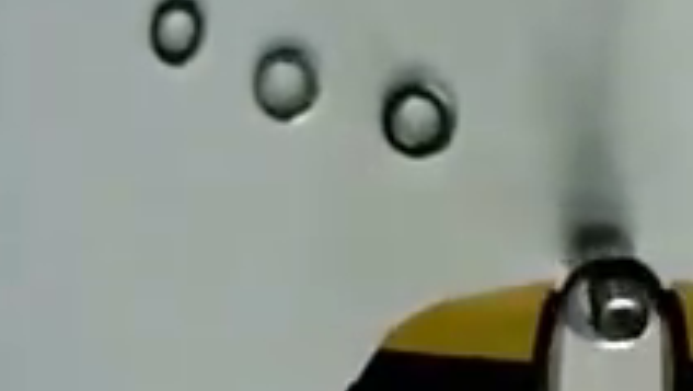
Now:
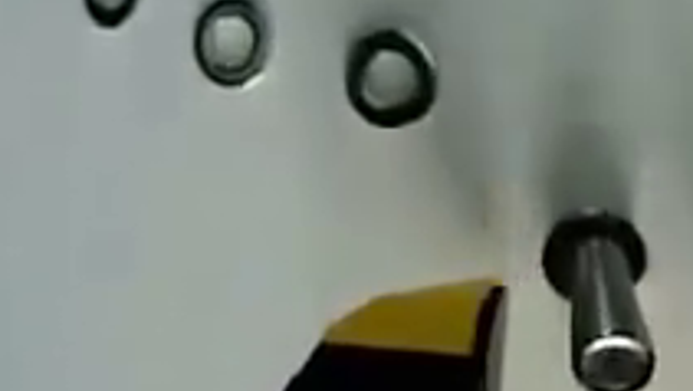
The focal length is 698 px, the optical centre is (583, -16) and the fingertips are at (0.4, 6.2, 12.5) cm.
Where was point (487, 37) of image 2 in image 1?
[501, 90]
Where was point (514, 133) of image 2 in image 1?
[519, 168]
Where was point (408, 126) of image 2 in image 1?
[433, 158]
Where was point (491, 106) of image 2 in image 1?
[501, 146]
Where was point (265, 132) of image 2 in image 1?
[310, 162]
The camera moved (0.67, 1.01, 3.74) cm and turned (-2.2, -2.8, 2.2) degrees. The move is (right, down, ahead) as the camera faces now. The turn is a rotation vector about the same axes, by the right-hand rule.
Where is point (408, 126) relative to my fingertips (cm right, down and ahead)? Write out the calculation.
In image 1: (433, 158)
Lens distortion: small
Corrected for the turn = (433, 158) rotated by (2.2, 2.8, -2.2) degrees = (476, 133)
Disparity in x = 476 - 408 = 68 px
Pixels from centre = 476 - 583 = -107 px
Depth = (focal length * move right - pixels from centre * move ahead) / disparity = (698 * 0.67 - (-107) * 3.74) / 68 = (467.66 - (-400.18)) / 68 = 867.84 / 68 = 12.8 cm
Right of the camera = (x - centre x) * depth / focal length = (408 - 583) * 12.8 / 698 = -3.2 cm
Down from the camera = (y - centre y) * depth / focal length = (126 - (-16)) * 12.8 / 698 = 2.6 cm
From the fingertips = (right, down, depth) - fingertips = (-3.2, 2.6, 12.8) - (0.4, 6.2, 12.5) = (-3.6, -3.6, 0.3) cm
Between the fingers? no
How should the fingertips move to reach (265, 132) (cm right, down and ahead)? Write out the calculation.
In image 1: (310, 162)
Lens distortion: large, but it has little effect on this depth
Corrected for the turn = (310, 162) rotated by (2.2, 2.8, -2.2) degrees = (357, 140)
Disparity in x = 357 - 265 = 92 px
Pixels from centre = 357 - 583 = -226 px
Depth = (focal length * move right - pixels from centre * move ahead) / disparity = (698 * 0.67 - (-226) * 3.74) / 92 = (467.66 - (-845.24)) / 92 = 1312.9 / 92 = 14.3 cm
Right of the camera ≈ -7.2 cm
Down from the camera ≈ 3.3 cm
From the fingertips = (right, down, depth) - fingertips = (-7.2, 3.3, 14.3) - (0.4, 6.2, 12.5) = (-7.6, -2.9, 1.8) cm
Between the fingers? no
